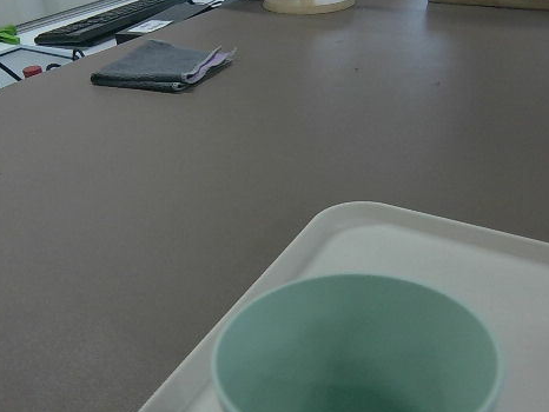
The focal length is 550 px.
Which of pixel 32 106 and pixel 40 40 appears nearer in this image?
pixel 32 106

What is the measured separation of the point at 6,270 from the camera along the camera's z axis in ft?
1.077

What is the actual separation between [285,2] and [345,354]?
76.4 centimetres

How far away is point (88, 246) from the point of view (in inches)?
13.60

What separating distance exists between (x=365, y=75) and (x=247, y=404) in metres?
0.466

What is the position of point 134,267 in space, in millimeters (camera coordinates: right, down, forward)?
(-82, 36, 324)

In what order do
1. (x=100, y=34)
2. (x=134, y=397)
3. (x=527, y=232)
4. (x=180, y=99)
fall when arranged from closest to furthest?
(x=134, y=397), (x=527, y=232), (x=180, y=99), (x=100, y=34)

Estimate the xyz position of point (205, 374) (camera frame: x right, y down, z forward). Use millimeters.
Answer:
(-31, 76, 250)

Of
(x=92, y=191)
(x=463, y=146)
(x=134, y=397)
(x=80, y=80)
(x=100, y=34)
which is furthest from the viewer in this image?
(x=100, y=34)

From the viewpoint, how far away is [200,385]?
24.6 cm

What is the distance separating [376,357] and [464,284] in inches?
4.69

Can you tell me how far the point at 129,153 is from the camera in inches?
17.87

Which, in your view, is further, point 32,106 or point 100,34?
point 100,34

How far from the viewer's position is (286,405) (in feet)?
0.633

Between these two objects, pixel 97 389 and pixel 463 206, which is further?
pixel 463 206

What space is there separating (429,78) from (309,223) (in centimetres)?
29.3

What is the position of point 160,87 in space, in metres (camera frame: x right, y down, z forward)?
(-0.121, -0.126, 0.579)

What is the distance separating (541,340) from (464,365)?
0.106 metres

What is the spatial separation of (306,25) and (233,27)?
0.352ft

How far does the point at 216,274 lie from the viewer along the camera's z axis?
0.315 meters

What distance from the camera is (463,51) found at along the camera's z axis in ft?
2.094

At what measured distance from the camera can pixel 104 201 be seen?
15.39 inches

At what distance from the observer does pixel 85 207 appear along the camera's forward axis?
38.4 cm
